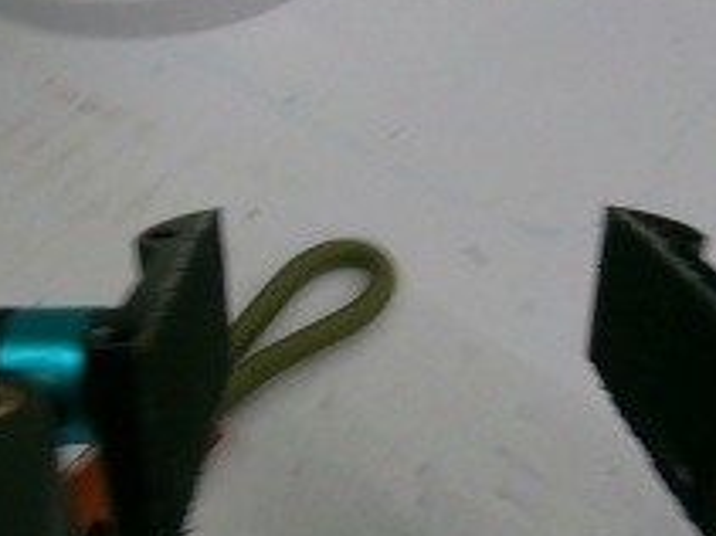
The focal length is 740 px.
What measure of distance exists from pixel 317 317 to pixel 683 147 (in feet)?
0.436

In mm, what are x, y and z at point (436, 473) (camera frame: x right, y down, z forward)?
(18, 47, 166)

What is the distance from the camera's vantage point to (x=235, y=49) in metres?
0.267

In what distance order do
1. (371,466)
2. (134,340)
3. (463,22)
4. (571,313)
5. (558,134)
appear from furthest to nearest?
(463,22) > (558,134) > (571,313) > (371,466) > (134,340)

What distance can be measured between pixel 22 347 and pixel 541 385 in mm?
131

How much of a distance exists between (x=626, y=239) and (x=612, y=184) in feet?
0.446

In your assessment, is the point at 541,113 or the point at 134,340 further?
the point at 541,113

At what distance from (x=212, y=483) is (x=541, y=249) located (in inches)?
4.34

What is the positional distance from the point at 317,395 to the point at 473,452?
39mm

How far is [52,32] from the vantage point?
0.888 feet

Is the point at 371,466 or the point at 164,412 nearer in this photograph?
the point at 164,412

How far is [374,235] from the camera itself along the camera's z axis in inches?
8.32

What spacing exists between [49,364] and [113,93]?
189 millimetres

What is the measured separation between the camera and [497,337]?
19.0cm

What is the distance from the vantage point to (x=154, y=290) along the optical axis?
3.34 inches

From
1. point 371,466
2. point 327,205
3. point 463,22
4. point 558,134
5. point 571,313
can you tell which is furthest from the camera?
point 463,22

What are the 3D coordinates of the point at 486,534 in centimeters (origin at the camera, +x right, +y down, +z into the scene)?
(2.8, 5.8, 15.7)

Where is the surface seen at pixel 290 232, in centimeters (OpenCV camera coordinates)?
(-1.9, -1.0, 21.1)

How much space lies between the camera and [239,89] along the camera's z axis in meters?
0.252

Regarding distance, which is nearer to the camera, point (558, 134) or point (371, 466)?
point (371, 466)

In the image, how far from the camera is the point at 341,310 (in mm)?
187

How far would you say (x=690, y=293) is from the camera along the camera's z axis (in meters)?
0.083

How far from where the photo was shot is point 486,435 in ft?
0.566
